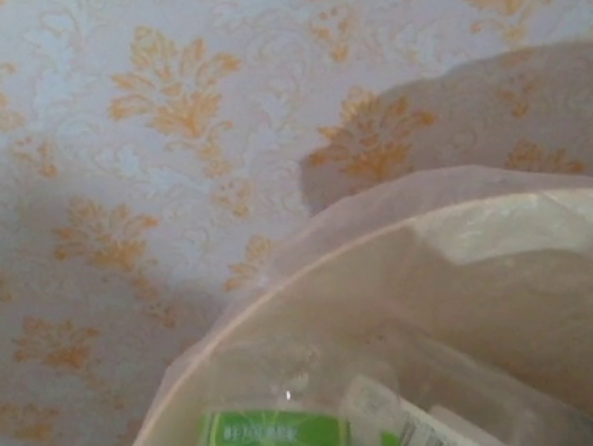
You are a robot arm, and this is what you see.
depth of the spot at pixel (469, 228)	23 cm
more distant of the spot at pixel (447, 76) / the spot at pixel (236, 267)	the spot at pixel (236, 267)
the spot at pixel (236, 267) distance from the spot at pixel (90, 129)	11 cm
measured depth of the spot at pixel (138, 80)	26 cm
